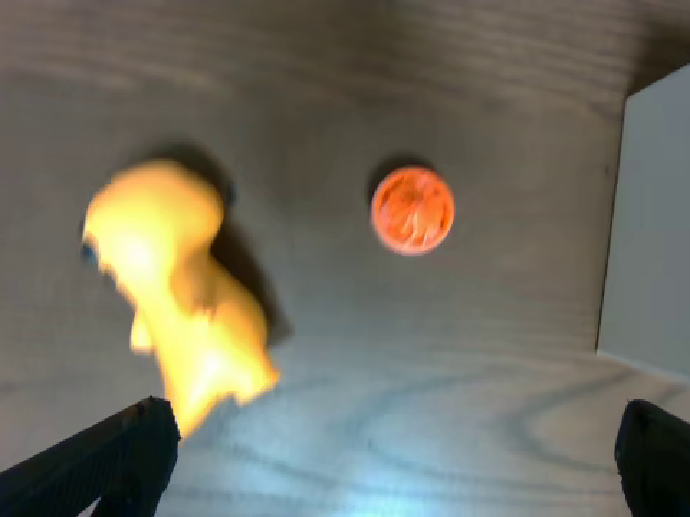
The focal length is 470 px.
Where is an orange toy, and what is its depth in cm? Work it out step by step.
Pixel: (413, 198)
Endpoints: (382, 180), (442, 240)
Size in pixels = √((442 − 382)² + (240 − 180)²) = 85 px
Actual size ≈ 5.3 cm
Depth = focal length × actual size ÷ size in pixels = 470 × 5.3 ÷ 85 = 29.3 cm
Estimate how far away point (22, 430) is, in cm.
27.8
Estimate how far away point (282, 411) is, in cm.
30.1
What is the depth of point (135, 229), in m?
0.233
